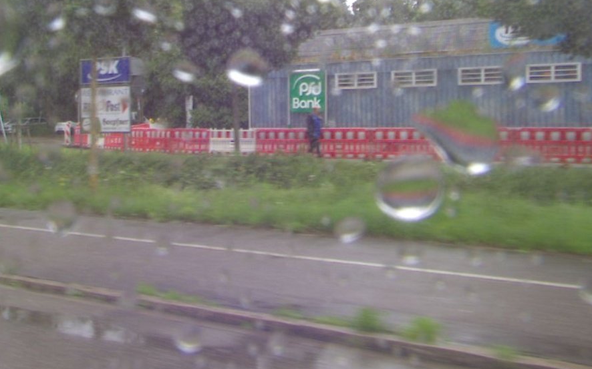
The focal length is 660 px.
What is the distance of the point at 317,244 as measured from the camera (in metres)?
8.16

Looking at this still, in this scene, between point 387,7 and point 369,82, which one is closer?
point 369,82

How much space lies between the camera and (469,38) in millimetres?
32755

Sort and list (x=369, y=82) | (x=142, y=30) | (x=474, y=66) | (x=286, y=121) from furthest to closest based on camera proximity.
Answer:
(x=286, y=121)
(x=369, y=82)
(x=474, y=66)
(x=142, y=30)

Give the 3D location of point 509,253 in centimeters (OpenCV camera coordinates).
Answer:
(237, 73, 768)

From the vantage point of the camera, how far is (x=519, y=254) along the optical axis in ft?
24.9

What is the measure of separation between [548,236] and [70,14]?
749cm

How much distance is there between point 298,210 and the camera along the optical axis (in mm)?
8993

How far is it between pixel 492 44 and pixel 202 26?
19.3 m

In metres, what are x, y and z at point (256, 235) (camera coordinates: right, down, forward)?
(-0.52, 0.64, 8.74)

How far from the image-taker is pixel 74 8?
10013 mm

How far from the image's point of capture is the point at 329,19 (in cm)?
1874

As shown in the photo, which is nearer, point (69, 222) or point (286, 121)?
point (69, 222)

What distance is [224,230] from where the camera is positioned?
8.97 metres

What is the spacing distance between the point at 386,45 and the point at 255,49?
18.1 meters

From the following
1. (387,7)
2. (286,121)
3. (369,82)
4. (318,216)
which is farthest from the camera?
(387,7)

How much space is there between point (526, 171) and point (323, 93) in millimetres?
19785

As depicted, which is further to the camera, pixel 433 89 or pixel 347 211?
pixel 433 89

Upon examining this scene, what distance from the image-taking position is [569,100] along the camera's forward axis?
29.2 metres

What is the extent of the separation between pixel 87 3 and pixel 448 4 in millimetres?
54324

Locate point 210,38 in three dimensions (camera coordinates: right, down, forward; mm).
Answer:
(-2311, -3807, 17448)

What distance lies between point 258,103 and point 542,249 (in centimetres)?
2882

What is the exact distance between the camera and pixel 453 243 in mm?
7975
